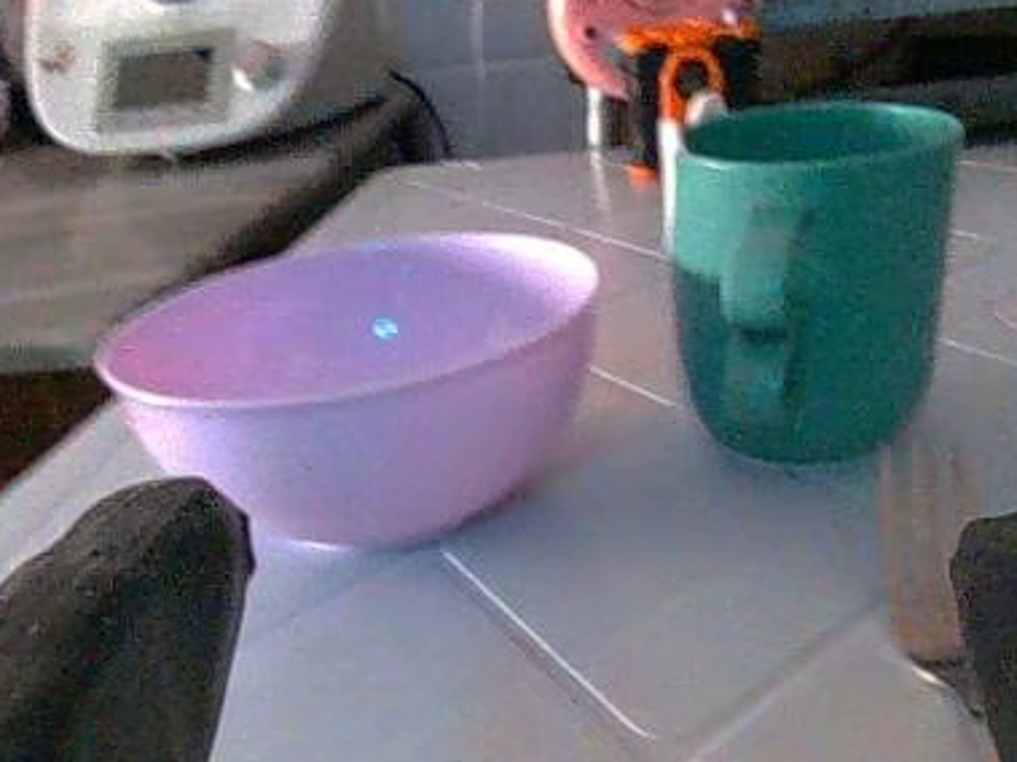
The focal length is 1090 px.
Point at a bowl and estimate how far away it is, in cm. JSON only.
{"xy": [366, 393], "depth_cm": 24.6}
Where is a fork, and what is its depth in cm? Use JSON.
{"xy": [927, 500], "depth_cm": 29.4}
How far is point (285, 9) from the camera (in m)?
0.853
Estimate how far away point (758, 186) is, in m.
0.270
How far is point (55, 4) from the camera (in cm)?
92.3
